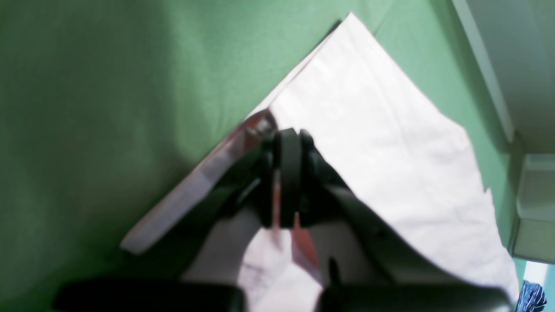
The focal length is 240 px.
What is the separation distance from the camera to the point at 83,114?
135 mm

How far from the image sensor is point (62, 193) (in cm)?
12.9

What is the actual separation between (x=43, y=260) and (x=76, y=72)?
10.6 centimetres

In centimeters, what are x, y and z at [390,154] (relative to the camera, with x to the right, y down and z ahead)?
(13.0, -0.5, 28.2)

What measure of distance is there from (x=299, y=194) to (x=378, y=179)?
198mm

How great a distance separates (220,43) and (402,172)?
0.248m

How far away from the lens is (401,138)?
0.961ft

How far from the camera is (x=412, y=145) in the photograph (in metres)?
0.306

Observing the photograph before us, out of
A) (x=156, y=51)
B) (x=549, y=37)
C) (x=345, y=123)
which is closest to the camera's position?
(x=156, y=51)

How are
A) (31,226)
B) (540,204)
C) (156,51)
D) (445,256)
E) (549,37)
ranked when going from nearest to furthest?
1. (31,226)
2. (156,51)
3. (445,256)
4. (549,37)
5. (540,204)

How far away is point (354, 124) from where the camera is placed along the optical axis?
25.2 centimetres

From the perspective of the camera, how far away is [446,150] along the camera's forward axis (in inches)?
13.75

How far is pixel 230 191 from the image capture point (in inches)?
3.04

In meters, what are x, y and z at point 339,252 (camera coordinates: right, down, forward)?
(0.018, 0.030, 0.074)

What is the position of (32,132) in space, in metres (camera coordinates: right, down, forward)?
(-0.133, -0.014, 0.123)

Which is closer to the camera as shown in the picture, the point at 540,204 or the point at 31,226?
the point at 31,226

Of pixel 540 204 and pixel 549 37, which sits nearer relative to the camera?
pixel 549 37

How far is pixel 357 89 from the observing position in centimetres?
25.9

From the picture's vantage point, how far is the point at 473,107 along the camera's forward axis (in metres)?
0.441

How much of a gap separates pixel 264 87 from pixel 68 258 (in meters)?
0.171

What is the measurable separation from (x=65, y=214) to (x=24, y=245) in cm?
2.2
